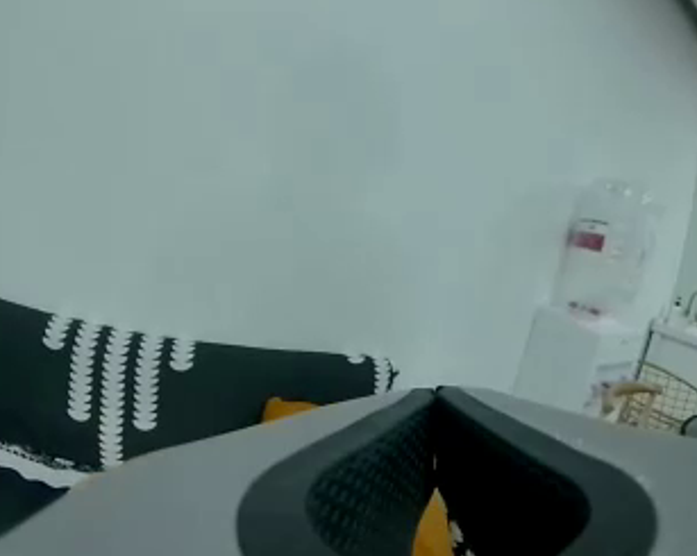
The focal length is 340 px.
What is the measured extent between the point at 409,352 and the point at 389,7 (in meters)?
0.933

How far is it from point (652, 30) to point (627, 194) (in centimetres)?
112.4

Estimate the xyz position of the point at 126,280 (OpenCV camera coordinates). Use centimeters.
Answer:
(-46.9, 1.7, 71.1)

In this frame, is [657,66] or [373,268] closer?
[373,268]

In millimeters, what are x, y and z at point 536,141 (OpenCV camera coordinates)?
(597, -433, 939)

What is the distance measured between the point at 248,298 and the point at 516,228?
0.803m

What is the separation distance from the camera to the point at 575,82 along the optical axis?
0.932 m

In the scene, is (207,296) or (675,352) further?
(675,352)

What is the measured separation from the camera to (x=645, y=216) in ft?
2.811

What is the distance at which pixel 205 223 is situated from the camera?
73.1cm

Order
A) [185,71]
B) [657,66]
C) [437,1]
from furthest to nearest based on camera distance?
1. [657,66]
2. [437,1]
3. [185,71]

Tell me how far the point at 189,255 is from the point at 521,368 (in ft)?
3.641

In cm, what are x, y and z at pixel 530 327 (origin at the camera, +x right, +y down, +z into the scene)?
(63.8, 19.9, 113.6)

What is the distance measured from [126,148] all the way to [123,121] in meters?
0.055

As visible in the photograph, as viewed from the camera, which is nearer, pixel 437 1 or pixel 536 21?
pixel 437 1

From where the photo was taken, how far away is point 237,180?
0.727 meters

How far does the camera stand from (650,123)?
114.0 cm

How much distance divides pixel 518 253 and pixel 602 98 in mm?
759

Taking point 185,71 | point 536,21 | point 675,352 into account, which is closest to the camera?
point 185,71

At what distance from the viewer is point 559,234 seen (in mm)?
1076

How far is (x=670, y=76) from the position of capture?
1130mm

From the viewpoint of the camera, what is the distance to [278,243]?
2.591ft

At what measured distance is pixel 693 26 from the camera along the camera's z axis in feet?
3.726
